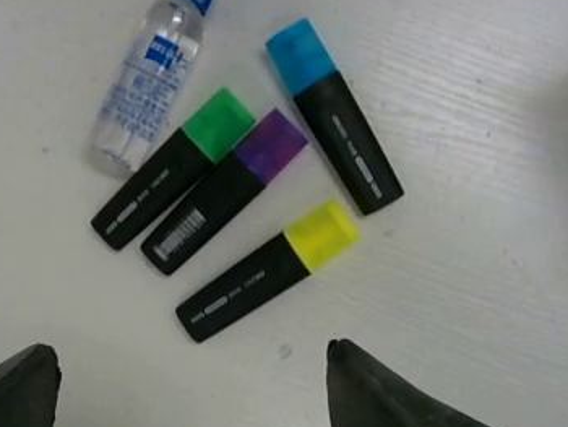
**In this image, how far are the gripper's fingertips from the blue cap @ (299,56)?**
roughly 222 mm

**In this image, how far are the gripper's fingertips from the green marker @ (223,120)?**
roughly 208 mm

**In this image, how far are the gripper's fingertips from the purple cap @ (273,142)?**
roughly 202 mm

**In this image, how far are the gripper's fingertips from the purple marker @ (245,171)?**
roughly 197 mm

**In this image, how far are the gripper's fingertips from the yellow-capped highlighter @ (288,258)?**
roughly 187 mm

